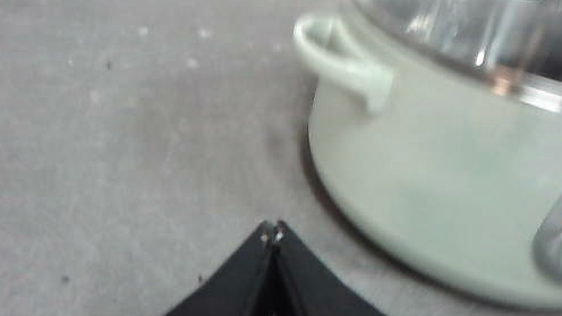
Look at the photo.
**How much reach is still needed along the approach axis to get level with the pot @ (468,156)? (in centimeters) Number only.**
10.8

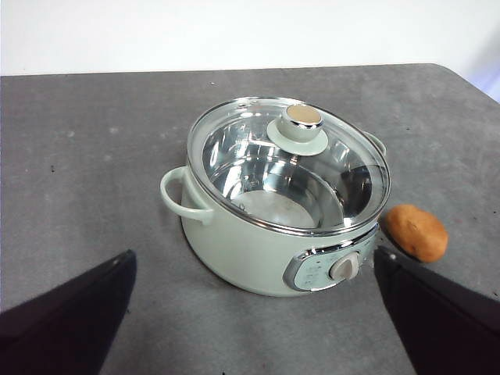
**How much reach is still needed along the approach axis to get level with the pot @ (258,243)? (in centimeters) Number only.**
18.9

